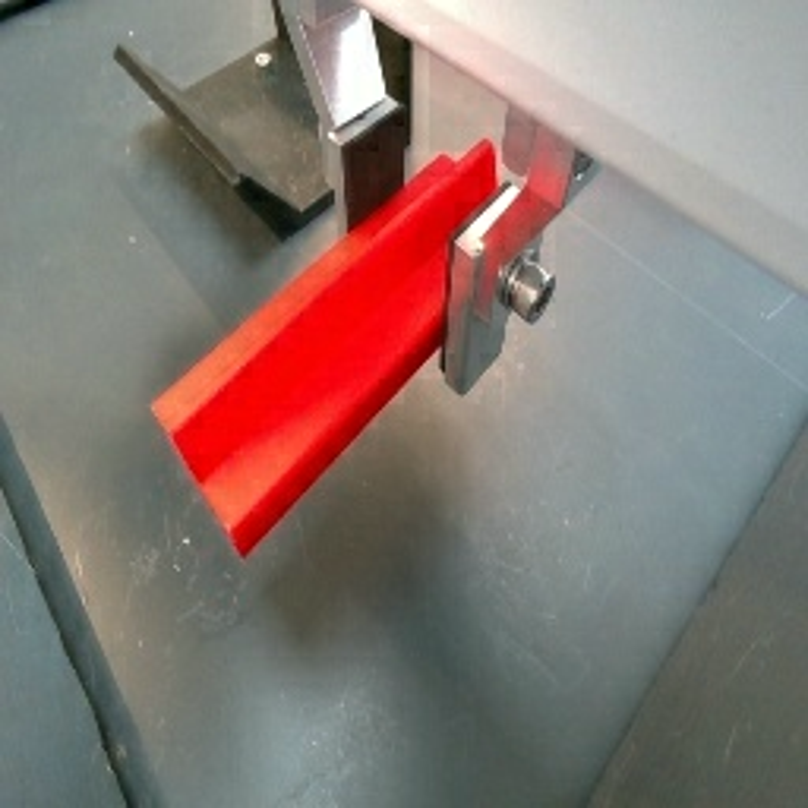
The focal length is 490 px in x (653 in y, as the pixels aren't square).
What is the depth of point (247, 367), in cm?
12.0
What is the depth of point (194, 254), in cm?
24.0
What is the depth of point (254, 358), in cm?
12.0
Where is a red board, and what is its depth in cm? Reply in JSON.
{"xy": [269, 408], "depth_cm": 12.7}
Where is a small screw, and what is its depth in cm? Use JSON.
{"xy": [525, 288], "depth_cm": 12.0}
